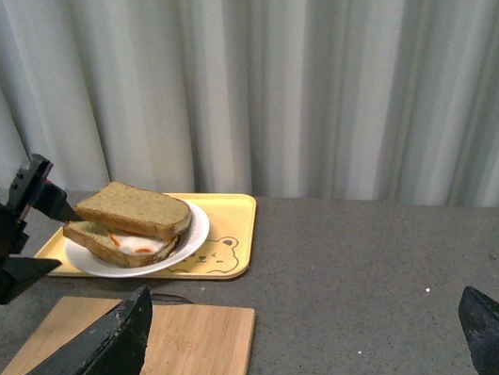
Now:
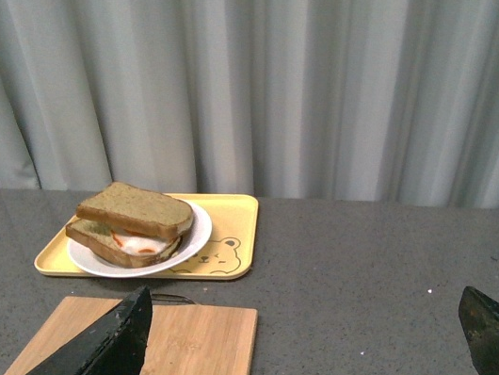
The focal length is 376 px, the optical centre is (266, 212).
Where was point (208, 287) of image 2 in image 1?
[206, 287]
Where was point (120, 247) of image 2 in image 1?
[118, 247]
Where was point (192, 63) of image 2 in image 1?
[189, 62]
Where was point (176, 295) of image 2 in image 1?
[174, 295]
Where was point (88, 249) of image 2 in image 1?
[86, 249]
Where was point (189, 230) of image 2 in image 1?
[187, 229]
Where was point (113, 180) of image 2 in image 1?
[111, 180]
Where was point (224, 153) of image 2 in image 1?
[222, 152]
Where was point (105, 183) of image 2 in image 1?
[103, 183]
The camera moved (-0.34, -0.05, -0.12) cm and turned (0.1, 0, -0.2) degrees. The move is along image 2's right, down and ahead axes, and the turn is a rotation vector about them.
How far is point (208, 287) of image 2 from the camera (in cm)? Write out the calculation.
Match in image 1: (206, 287)
Lens distortion: small
Corrected for the turn = (206, 287) rotated by (-0.1, 0, 0.2) degrees = (206, 287)
Disparity in x = 206 - 208 = -2 px, too small to triangulate
Depth: about 50.1 cm
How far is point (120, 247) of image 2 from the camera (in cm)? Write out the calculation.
Match in image 1: (118, 247)
Lens distortion: small
Corrected for the turn = (118, 247) rotated by (-0.1, 0, 0.2) degrees = (118, 247)
Disparity in x = 118 - 120 = -2 px, too small to triangulate
Depth: about 49.8 cm
